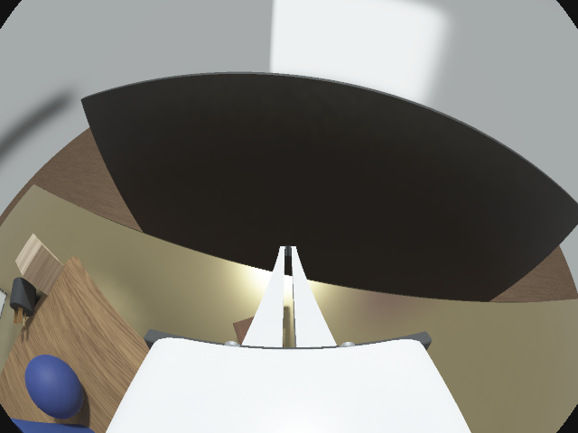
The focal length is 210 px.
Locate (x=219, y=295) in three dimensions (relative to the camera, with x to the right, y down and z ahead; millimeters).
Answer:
(-58, 66, 165)

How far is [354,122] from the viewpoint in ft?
0.988

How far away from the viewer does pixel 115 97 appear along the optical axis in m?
0.326

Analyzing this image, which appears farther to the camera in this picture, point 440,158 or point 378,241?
point 378,241

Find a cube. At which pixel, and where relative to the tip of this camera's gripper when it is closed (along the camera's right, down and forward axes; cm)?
[54,265], offset (-27.1, 3.4, -1.6)

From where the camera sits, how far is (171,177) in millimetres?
482

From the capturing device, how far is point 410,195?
14.60 inches

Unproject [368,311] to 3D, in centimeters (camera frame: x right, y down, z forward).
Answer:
(6.8, 8.2, 16.3)

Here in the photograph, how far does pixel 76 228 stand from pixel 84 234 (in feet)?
0.090

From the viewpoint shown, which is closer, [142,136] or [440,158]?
[440,158]

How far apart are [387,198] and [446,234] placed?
0.666 ft

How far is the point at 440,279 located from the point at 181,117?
2.718 ft

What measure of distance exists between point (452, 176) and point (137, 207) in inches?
35.41

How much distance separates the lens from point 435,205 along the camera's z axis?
14.54 inches

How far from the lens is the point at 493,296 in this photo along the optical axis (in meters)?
0.577

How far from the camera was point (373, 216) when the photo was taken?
0.435 meters

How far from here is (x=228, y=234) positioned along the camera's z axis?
1.984 ft

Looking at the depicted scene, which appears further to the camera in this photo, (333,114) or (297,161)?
(297,161)
